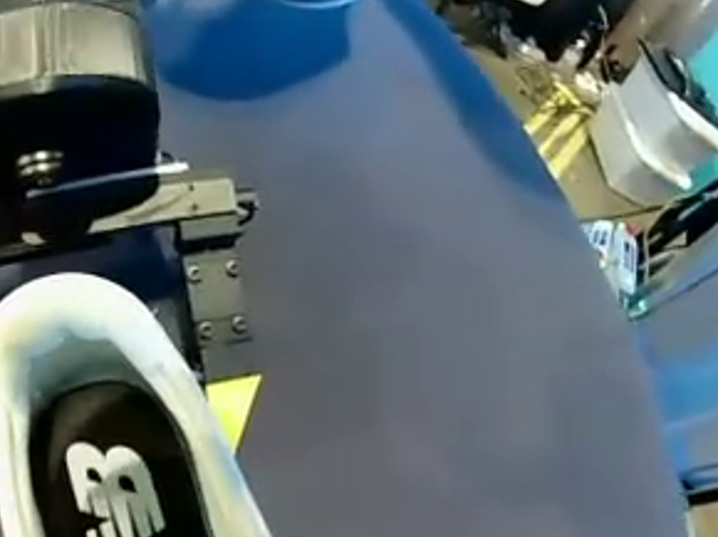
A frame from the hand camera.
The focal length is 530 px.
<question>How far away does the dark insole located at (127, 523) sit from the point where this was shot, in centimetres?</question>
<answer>15.5 centimetres.</answer>
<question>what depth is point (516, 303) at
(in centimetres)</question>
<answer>31.6 centimetres.</answer>
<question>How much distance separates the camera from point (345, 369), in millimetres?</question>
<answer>254 millimetres.</answer>
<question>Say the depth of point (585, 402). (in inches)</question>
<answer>11.9 inches.</answer>
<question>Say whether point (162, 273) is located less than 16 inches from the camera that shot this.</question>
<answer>Yes.</answer>
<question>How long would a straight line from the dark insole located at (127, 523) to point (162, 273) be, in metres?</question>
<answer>0.128 metres.</answer>
